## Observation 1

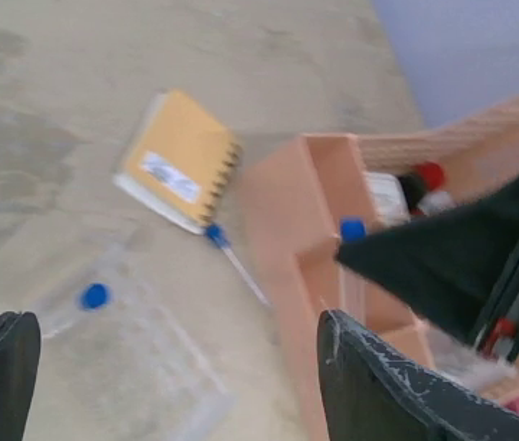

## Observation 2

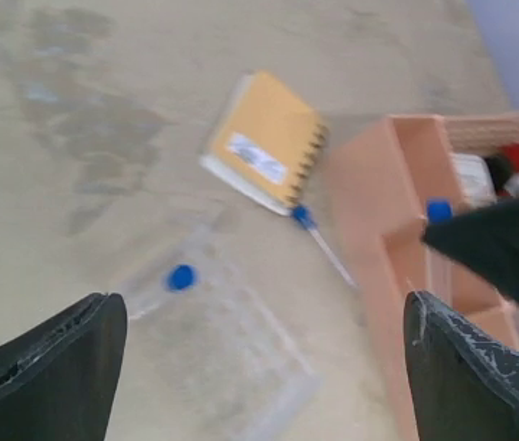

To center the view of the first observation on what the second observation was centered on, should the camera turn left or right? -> left
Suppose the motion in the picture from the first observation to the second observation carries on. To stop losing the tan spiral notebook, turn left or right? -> right
